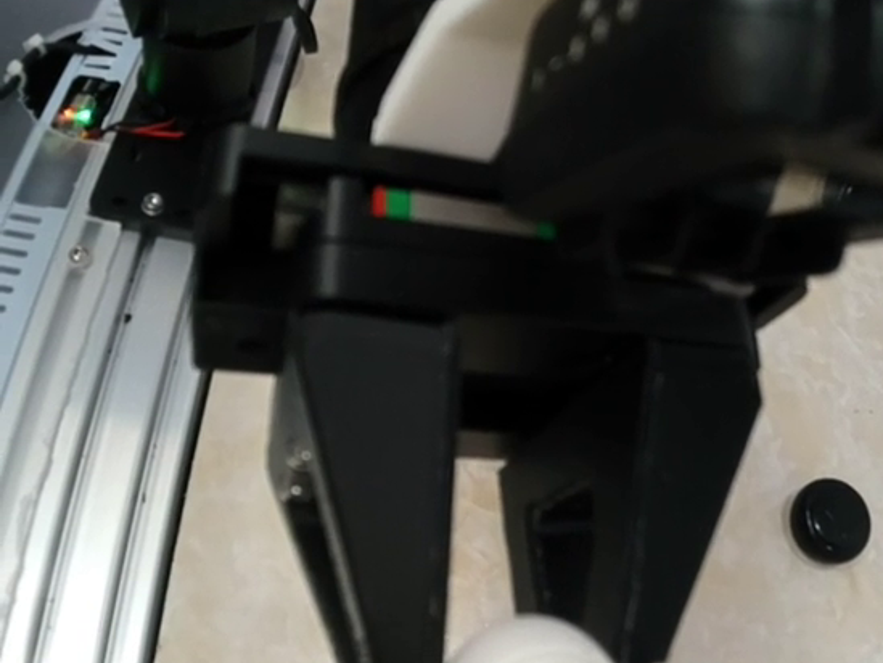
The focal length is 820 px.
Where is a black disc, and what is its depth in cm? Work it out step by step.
Pixel: (832, 520)
Endpoints: (830, 478), (830, 564)
Size in pixels = 564 - 478 = 86 px
Real size: about 4.8 cm
Distance = focal length * real size / size in pixels = 820 * 4.8 / 86 = 45.8 cm
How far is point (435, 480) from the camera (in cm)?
10.2
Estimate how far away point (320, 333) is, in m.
0.099
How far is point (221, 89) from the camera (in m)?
0.412
